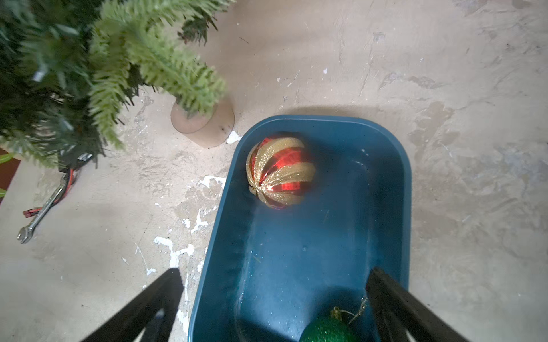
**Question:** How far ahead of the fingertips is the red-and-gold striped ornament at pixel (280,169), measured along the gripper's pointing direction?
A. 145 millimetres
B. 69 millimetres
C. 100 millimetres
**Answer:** C

